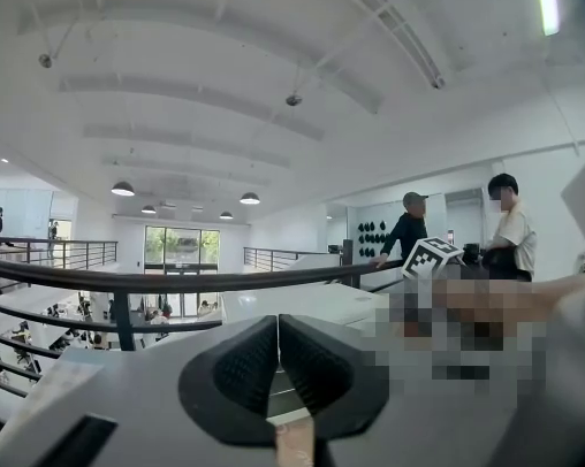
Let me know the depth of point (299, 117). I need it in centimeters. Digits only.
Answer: 306.6
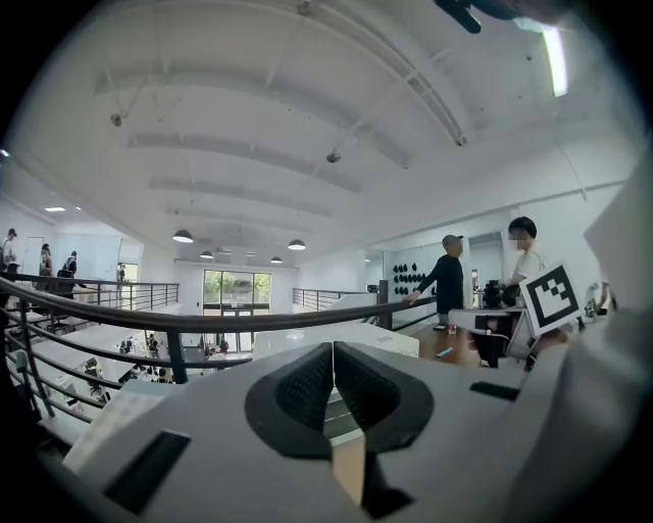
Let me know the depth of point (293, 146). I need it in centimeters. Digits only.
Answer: 243.9
